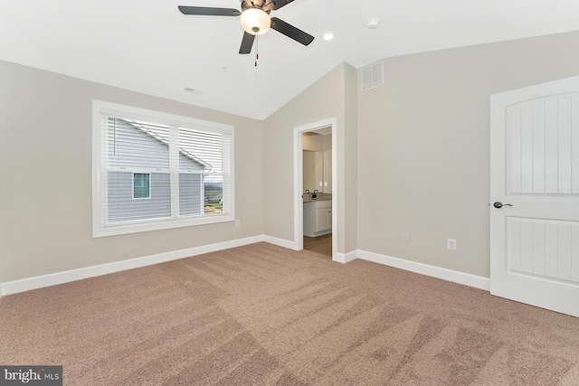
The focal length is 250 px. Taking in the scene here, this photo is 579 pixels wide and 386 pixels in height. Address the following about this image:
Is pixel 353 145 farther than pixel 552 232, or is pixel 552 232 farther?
pixel 353 145

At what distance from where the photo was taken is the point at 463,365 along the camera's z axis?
1.63 meters

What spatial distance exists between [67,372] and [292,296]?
182 centimetres

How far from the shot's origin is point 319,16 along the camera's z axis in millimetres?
2740

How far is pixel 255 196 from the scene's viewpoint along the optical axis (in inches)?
199

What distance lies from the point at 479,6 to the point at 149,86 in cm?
396

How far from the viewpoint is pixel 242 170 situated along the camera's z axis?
190 inches

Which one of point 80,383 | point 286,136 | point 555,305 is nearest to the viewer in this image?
point 80,383

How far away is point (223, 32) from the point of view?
2846 mm

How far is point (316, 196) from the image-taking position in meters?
5.98

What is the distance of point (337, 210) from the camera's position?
3.81m

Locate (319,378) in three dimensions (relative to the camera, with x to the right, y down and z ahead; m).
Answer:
(0.19, 1.15, 1.53)

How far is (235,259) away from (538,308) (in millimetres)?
3605

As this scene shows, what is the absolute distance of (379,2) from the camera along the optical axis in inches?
96.7

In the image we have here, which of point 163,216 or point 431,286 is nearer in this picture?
point 431,286

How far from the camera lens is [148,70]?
10.5ft

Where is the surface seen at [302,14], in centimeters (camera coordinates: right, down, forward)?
(14, -197, 270)

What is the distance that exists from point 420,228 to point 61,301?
4243 millimetres

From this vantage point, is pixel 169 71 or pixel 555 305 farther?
pixel 169 71

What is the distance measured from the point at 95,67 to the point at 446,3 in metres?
3.92

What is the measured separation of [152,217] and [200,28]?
2691 mm

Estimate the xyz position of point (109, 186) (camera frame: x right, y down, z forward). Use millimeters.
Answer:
(-2475, -87, 3385)

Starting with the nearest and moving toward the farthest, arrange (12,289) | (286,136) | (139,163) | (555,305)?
(555,305) → (12,289) → (139,163) → (286,136)
